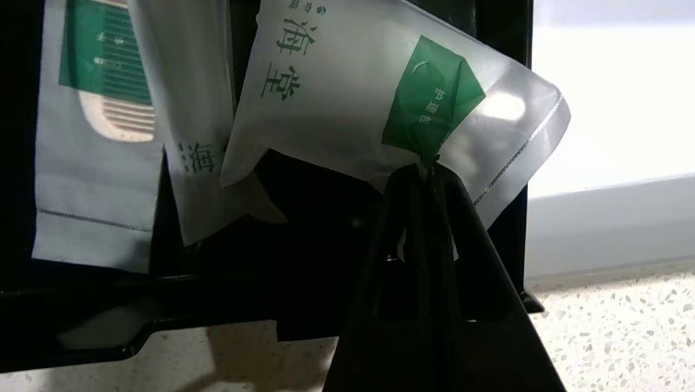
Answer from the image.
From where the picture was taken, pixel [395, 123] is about 127 mm away.
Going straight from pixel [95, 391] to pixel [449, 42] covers 204 mm.
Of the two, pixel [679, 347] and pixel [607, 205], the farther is pixel [607, 205].
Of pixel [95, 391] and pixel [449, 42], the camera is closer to pixel [449, 42].
